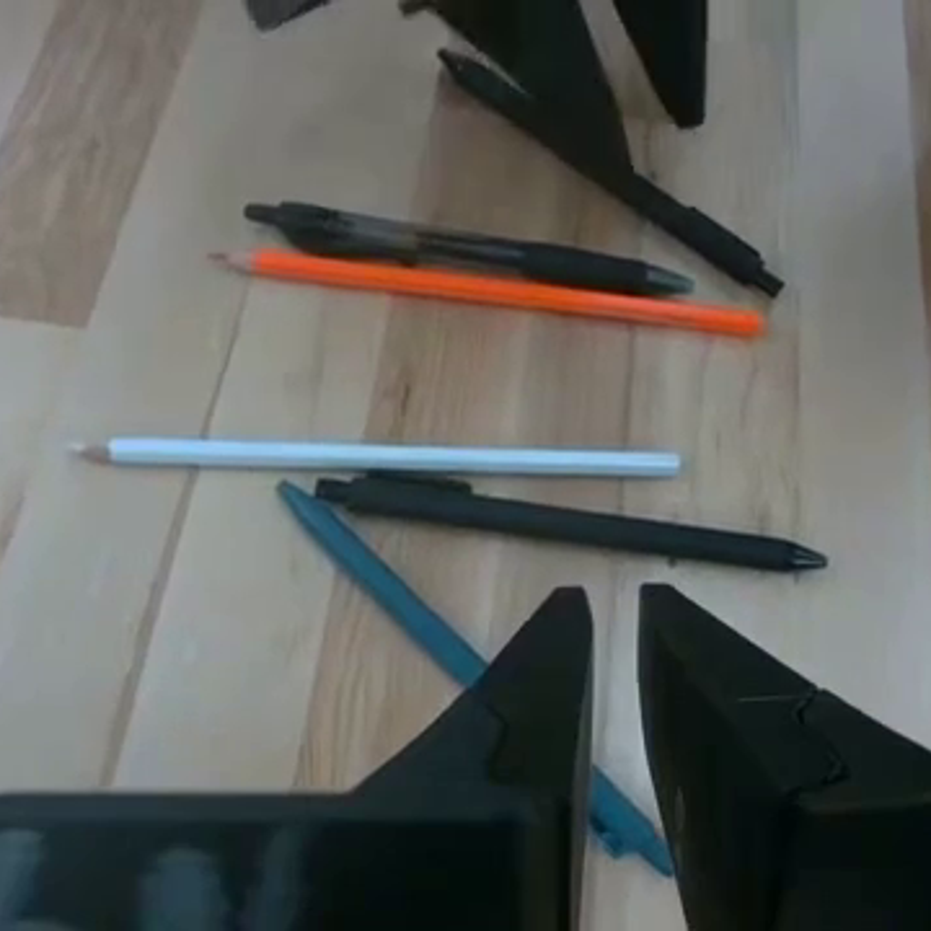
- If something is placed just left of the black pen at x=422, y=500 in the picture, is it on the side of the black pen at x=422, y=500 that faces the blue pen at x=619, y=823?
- No
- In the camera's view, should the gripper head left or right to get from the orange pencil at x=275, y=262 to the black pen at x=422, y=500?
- Right
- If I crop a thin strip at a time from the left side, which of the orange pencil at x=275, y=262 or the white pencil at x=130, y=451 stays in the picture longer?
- The orange pencil
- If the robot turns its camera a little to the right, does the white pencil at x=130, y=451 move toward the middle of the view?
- No
